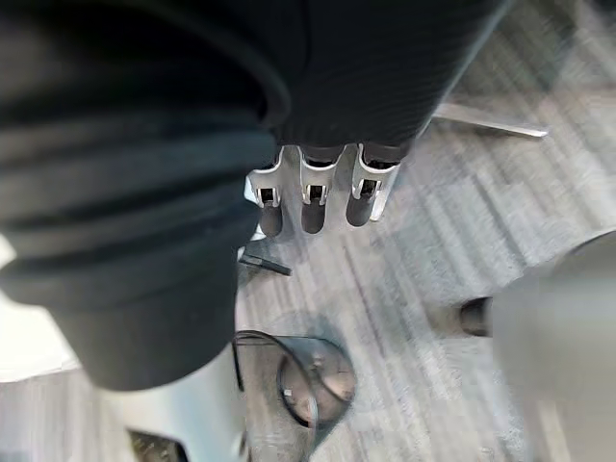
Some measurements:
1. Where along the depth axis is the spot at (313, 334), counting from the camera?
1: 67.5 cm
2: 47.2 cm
1
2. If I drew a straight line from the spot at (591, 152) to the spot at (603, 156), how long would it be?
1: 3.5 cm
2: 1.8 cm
2
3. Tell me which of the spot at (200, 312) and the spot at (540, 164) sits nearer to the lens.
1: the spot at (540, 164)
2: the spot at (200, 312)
2
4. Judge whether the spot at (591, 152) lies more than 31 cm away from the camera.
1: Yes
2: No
1
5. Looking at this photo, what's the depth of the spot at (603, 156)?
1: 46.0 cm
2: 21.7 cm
1
